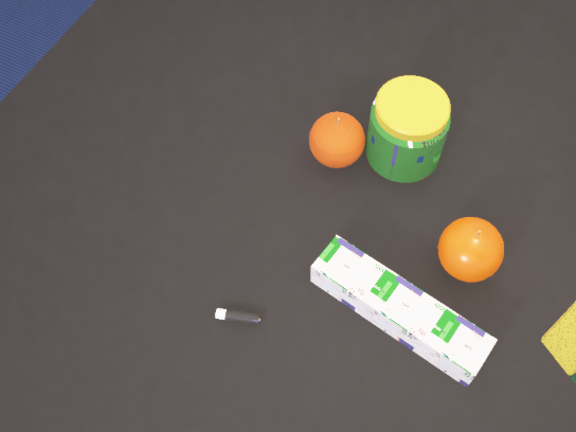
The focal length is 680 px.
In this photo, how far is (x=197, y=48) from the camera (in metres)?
0.88

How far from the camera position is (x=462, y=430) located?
0.64 metres

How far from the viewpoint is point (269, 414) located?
2.138ft

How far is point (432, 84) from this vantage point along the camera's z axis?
720 millimetres

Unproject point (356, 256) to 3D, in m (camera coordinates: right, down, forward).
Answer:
(0.070, 0.041, 0.685)

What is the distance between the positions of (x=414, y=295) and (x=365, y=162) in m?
0.19

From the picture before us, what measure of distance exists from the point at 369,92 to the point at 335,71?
0.176 feet

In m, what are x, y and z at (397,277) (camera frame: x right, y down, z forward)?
(0.110, 0.062, 0.673)

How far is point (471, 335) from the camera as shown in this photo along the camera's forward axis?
2.108 feet

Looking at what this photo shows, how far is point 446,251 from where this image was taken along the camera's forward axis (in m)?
0.68

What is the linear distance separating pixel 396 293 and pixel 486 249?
10.1 centimetres

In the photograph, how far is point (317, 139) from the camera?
74.6 cm

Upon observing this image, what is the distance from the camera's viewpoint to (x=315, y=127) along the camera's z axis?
753mm

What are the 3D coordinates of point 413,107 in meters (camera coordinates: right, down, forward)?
(0.133, -0.115, 0.706)

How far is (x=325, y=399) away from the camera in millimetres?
657

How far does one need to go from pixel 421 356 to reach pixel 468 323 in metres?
0.06
